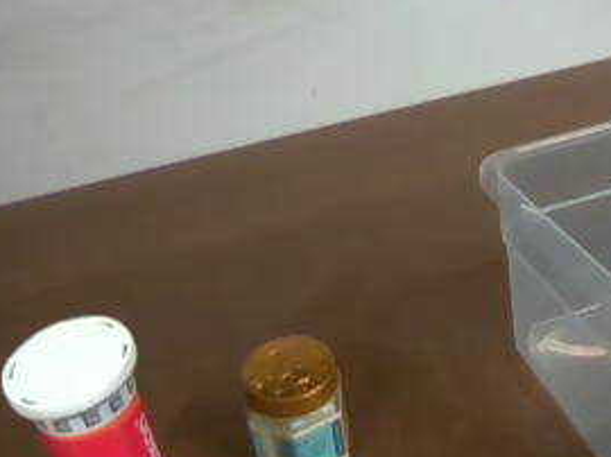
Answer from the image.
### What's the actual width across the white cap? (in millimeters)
32 millimeters

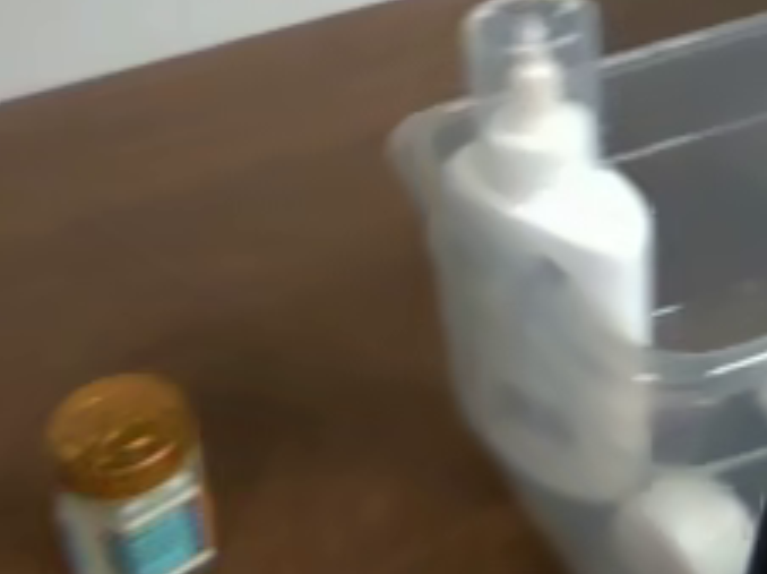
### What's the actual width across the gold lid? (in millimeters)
38 millimeters

